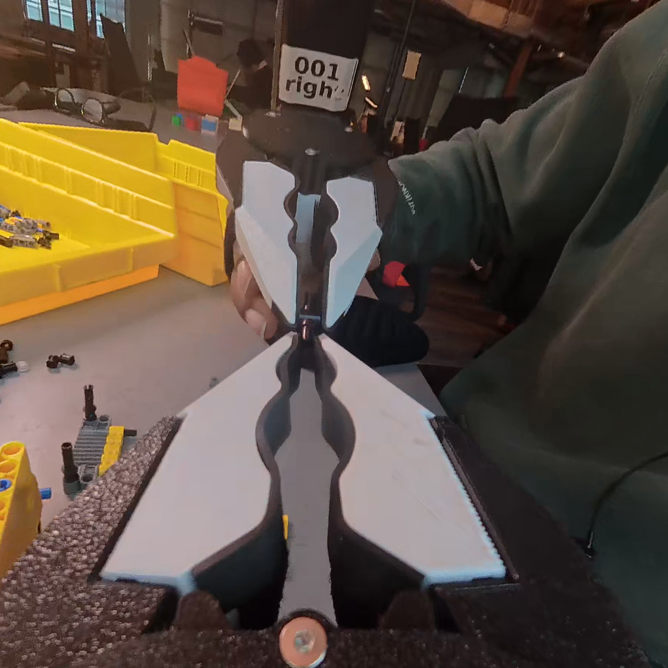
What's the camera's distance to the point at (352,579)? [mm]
71 mm
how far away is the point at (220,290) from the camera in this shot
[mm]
474 mm
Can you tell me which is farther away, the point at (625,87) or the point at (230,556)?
The point at (625,87)
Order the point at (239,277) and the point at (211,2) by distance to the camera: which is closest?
The point at (239,277)
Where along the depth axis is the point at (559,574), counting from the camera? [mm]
62 mm
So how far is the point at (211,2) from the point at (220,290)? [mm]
6227 mm
